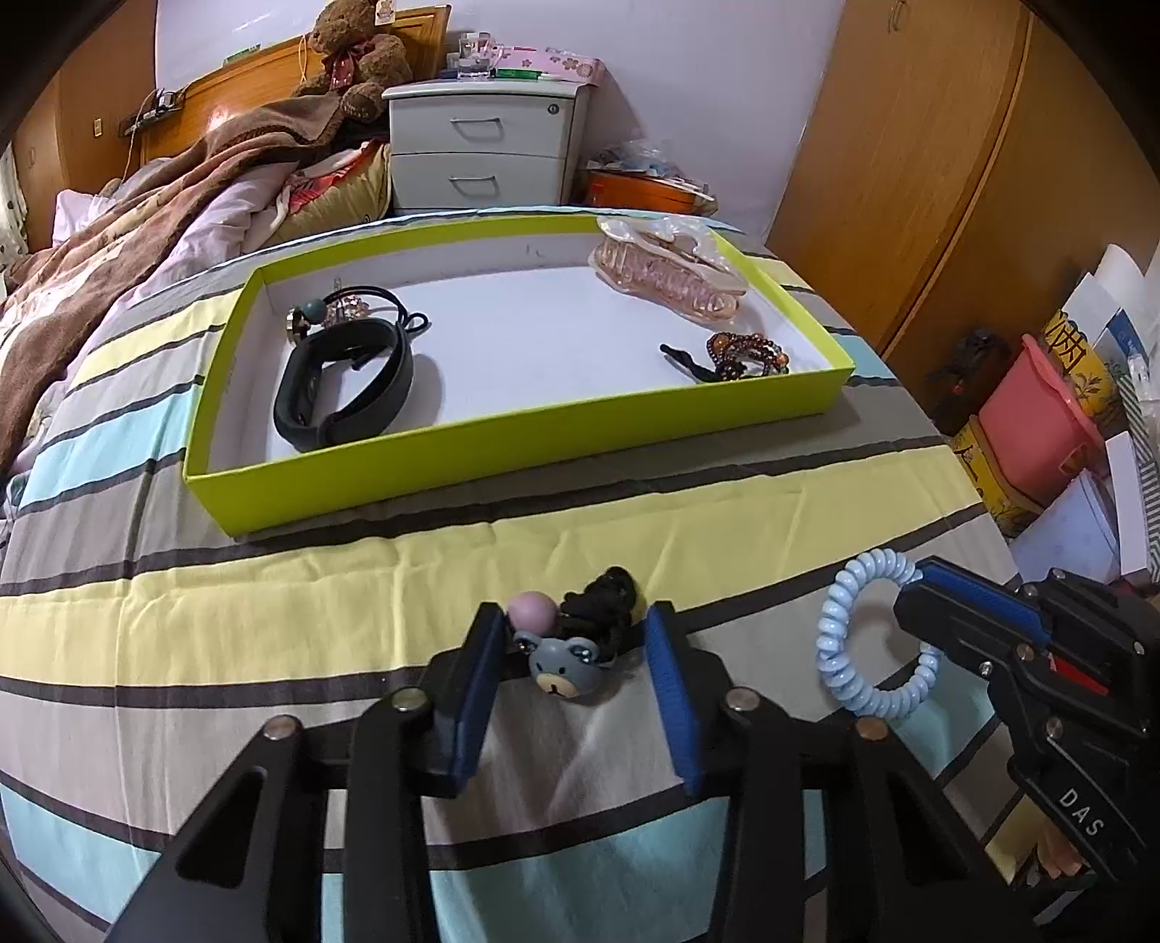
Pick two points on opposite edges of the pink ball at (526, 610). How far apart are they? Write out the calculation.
Real span ≈ 1.4 cm
Opposite edges: (508, 606), (556, 618)
Apparent span = √((556 - 508)² + (618 - 606)²) = 49 px
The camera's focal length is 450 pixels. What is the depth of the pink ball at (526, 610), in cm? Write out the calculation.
Distance from the camera = focal length · real span / apparent span = 450 · 1.4 / 49 = 12.9 cm
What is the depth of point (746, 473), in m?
0.170
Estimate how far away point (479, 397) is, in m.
0.171
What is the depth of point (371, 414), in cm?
14.1
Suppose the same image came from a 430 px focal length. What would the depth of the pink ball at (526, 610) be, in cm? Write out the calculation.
Distance from the camera = focal length · real span / apparent span = 430 · 1.4 / 49 = 12.3 cm
